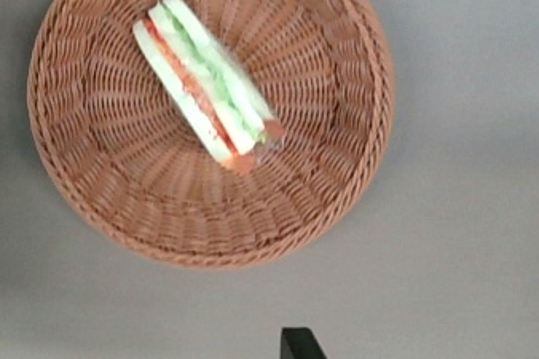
What's the approach-axis offset to the round reddish-brown wicker basket at pixel (85,155) from the fingertips in cm? 38.3
What's the camera depth reading for the sandwich at pixel (203,78) in cm? 45.1
Which way is the sandwich at pixel (203,78), left or right of the gripper jaws? right
Give the lateral move that would center the gripper on the round reddish-brown wicker basket at pixel (85,155). I need it in cm. Use signs: + is left. 7.2
